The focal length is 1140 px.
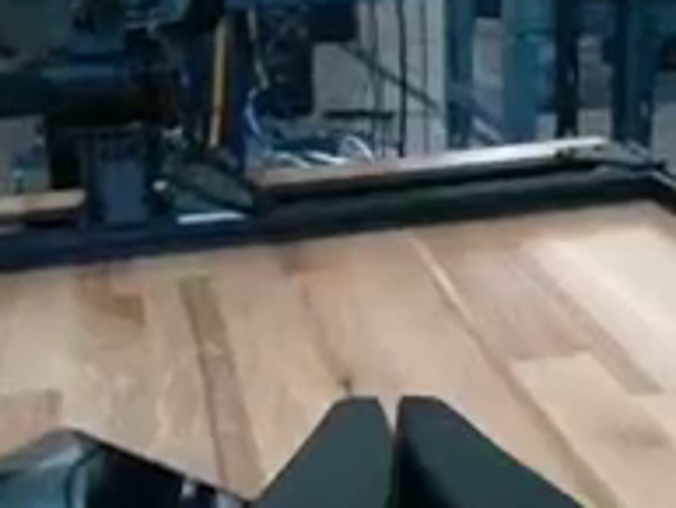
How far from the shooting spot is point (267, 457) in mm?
498

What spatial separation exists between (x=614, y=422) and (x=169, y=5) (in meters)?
0.29

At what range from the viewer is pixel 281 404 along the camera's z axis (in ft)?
1.79

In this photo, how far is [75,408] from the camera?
0.55 m

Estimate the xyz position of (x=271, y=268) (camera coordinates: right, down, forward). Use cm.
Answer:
(-4.3, 0.9, 72.1)

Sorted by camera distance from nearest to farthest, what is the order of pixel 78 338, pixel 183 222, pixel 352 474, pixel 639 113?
pixel 352 474, pixel 78 338, pixel 183 222, pixel 639 113

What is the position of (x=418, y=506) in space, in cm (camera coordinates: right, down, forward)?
(0.6, 1.9, 8.6)

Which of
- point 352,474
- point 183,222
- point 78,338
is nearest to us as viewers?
point 352,474

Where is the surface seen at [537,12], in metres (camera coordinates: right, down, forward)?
(0.459, -0.562, 2.660)

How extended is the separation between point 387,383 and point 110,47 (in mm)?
299

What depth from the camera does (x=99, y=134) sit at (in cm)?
74.1

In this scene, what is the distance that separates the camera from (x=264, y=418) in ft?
1.75

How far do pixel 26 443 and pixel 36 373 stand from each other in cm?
9.5

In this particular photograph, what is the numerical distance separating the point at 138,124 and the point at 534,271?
27.3 centimetres

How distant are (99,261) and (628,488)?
405 millimetres

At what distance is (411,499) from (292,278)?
0.61 meters

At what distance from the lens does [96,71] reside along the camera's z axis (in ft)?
2.32

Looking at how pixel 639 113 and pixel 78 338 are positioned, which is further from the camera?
pixel 639 113

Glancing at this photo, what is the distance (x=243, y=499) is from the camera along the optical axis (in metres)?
0.47

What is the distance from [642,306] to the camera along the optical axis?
636mm

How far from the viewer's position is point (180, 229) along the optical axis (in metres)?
0.76

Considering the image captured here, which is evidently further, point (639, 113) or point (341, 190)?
point (639, 113)
